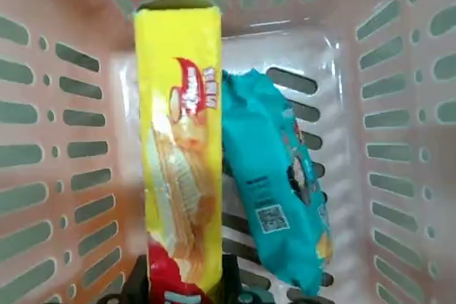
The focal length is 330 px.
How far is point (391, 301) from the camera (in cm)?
18.3
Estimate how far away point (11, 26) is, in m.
0.131
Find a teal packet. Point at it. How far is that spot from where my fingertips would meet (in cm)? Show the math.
Where the fingertips would meet: at (190, 269), depth ≈ 15.6 cm
Teal packet: at (267, 157), depth ≈ 17.0 cm
Ahead = object depth - fingertip depth = 17.0 - 15.6 = 1.4 cm
Right of the fingertips ≈ 3.9 cm
Down from the fingertips ≈ -5.2 cm
Total distance = √(ahead² + right² + down²) = √(1.4² + 3.9² + (-5.2)²) = 6.6 cm
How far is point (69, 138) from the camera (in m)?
0.166
